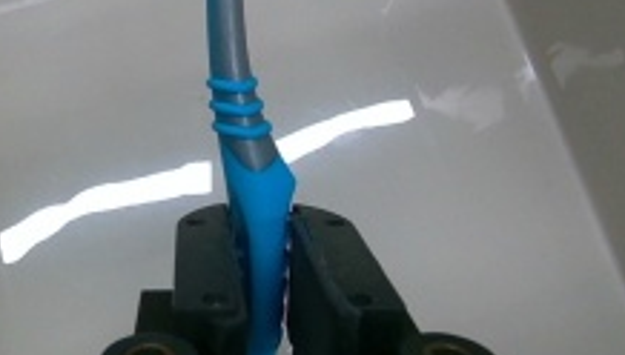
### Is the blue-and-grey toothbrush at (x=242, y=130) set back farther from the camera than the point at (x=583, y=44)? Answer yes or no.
no

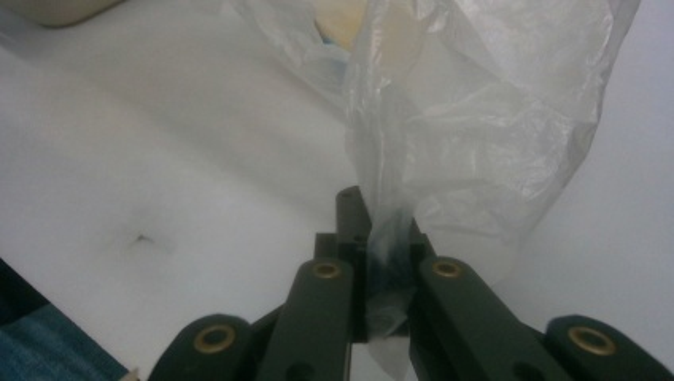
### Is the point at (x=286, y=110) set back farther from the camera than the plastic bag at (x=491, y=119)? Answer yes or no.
yes

